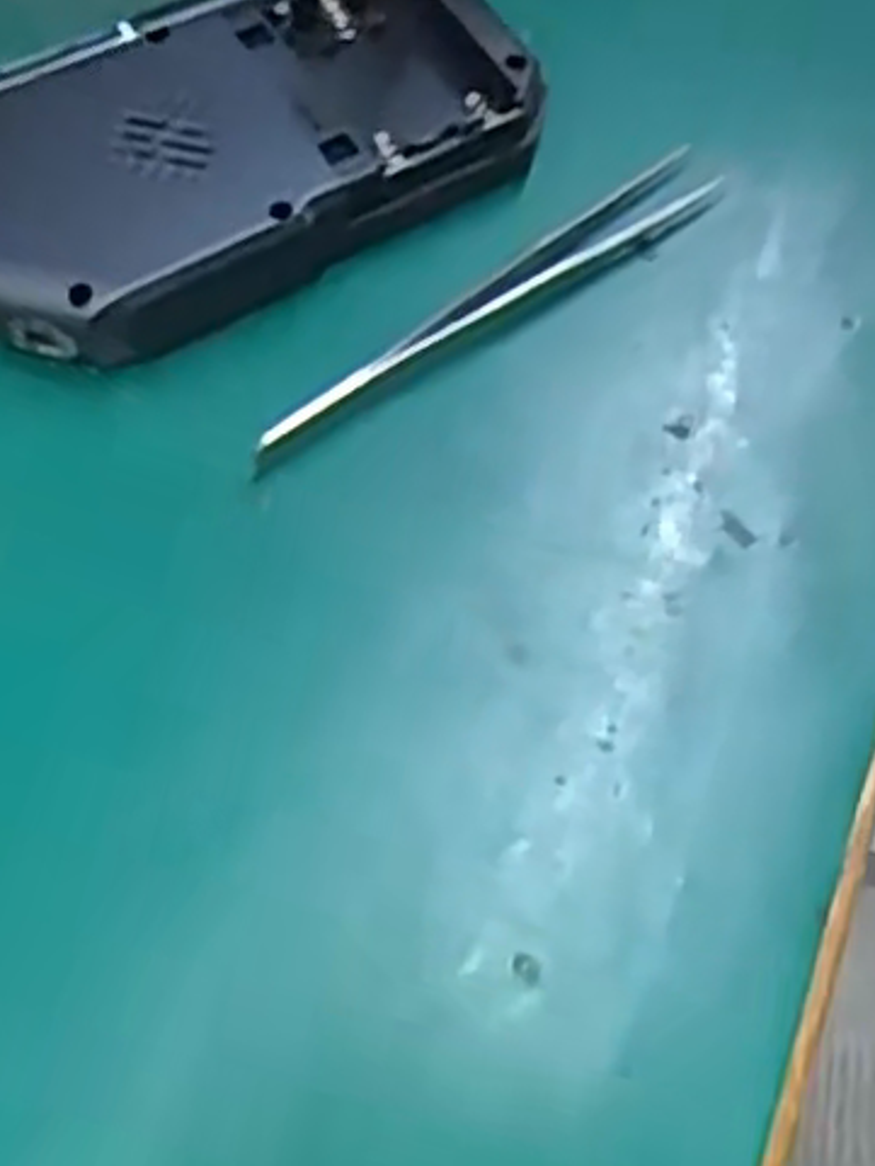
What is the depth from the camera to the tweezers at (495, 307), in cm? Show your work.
Edge pixels: (255, 472), (684, 188)
Physical size across the line of sight ≈ 9.5 cm
Size in pixels = sqrt((684 - 255)^2 + (472 - 188)^2) = 514 px
Focal length ≈ 1530 px
Depth = focal length * physical size / size in pixels = 1530 * 9.5 / 514 = 28.3 cm
